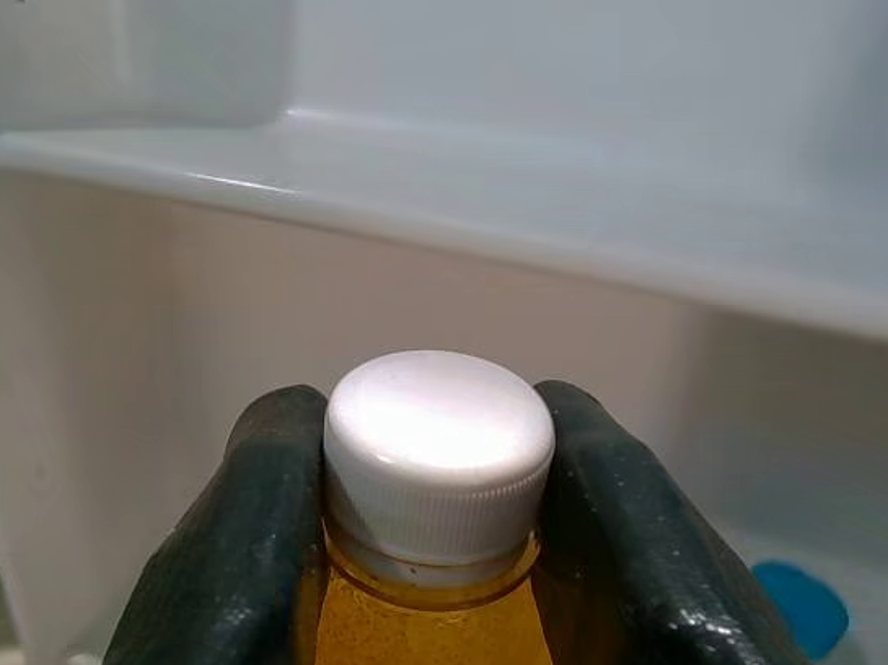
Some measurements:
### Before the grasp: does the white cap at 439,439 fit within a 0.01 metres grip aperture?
no

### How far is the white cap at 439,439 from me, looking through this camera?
~7.5 centimetres

